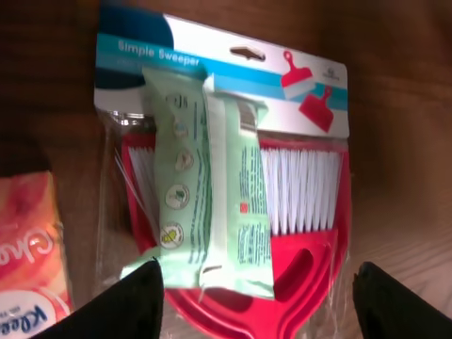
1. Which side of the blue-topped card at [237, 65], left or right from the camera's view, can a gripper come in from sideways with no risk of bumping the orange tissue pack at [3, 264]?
right
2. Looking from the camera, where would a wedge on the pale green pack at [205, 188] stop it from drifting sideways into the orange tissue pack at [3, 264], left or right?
left
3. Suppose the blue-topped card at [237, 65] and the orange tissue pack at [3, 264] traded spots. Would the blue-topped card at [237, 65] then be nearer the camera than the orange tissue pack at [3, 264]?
yes
